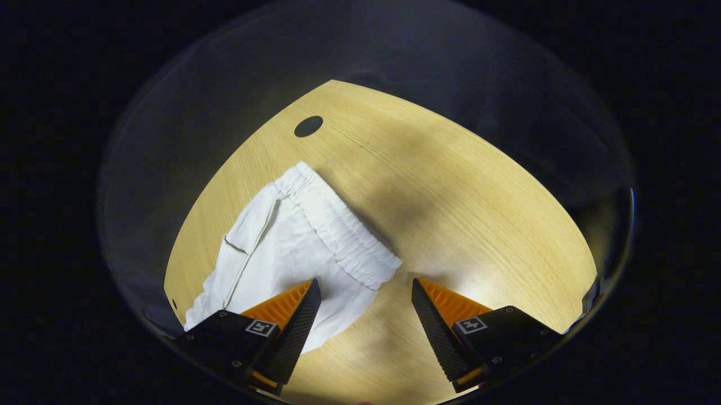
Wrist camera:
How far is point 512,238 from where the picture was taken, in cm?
14.0 cm
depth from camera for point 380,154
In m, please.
0.224 m
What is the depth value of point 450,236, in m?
0.163 m
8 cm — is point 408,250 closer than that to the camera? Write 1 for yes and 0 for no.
0
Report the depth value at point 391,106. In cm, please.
26.2 cm
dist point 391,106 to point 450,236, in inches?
9.9 in
